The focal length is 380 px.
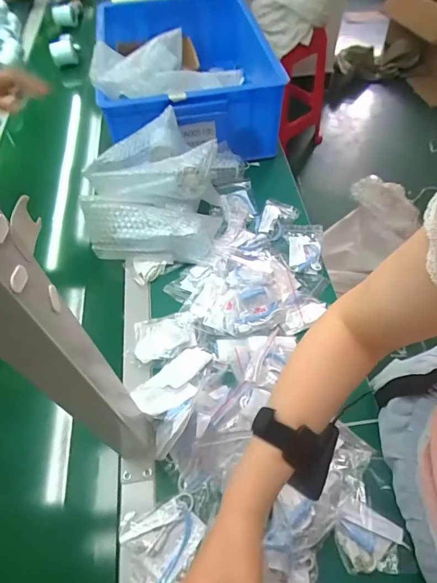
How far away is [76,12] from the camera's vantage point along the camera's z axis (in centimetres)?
114.9

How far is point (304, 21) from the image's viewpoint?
141.3cm

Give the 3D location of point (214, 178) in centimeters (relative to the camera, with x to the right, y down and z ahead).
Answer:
(-0.8, -22.2, 74.5)

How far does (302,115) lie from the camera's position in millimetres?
1843

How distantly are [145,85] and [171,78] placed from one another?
4.8cm

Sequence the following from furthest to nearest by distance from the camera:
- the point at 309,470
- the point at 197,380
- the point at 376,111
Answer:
the point at 376,111 > the point at 197,380 > the point at 309,470

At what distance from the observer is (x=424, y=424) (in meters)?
0.378

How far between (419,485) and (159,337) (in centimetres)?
35.6

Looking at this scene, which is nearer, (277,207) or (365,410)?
(365,410)

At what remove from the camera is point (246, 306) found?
0.545 metres

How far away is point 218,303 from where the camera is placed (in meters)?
0.567

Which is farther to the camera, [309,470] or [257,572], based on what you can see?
[309,470]

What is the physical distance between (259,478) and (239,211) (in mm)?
489

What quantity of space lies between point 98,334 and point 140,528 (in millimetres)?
555

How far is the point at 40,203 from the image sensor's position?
1.340 metres

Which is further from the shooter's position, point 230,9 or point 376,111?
point 376,111

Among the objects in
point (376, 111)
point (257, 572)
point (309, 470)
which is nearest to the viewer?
point (257, 572)

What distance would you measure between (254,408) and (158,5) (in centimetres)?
92.9

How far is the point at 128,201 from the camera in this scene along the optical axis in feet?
2.034

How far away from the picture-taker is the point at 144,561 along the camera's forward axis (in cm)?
41.5

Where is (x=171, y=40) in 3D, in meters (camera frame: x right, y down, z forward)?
(-0.085, -0.458, 0.691)

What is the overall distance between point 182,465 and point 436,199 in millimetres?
394

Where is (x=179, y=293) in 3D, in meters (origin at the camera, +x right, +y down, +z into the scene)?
(-0.063, 0.003, 0.615)
